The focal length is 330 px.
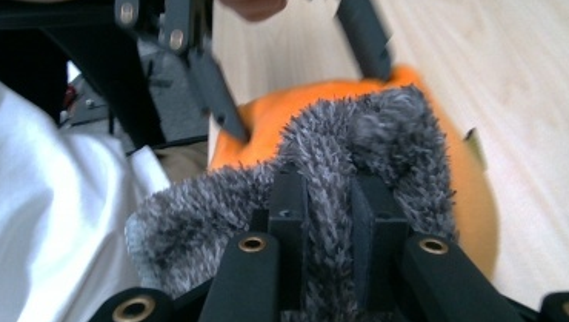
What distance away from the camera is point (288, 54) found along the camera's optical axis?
0.326 metres

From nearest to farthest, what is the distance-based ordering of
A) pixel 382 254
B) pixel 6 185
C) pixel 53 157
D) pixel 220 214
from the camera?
pixel 382 254
pixel 220 214
pixel 6 185
pixel 53 157

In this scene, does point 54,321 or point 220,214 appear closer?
point 220,214

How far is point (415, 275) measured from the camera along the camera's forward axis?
0.203 feet

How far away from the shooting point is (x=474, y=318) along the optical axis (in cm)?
4.9

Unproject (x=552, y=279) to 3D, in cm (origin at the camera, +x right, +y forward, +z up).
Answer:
(15.1, 18.3, -6.7)

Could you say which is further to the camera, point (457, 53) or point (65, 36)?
point (65, 36)

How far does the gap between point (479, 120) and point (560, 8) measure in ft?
0.507

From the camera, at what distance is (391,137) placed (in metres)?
0.089

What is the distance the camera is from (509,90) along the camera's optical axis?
0.848ft

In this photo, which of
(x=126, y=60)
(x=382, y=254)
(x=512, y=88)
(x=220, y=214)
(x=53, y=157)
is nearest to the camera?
(x=382, y=254)

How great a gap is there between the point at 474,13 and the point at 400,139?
300 mm

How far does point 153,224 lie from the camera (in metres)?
0.092

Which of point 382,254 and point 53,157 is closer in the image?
point 382,254

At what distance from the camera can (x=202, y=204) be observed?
93 millimetres

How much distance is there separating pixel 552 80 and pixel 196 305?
1.016 feet

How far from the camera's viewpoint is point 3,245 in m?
0.254

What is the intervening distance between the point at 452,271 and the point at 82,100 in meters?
1.574

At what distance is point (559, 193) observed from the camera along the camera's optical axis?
0.208 meters

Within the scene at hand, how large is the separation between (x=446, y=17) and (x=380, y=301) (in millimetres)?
322

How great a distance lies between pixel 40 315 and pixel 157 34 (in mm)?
220

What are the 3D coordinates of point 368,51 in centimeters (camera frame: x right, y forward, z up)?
(3.3, 13.2, 4.3)

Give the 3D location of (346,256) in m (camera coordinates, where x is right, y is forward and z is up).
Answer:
(0.016, 0.083, -0.024)
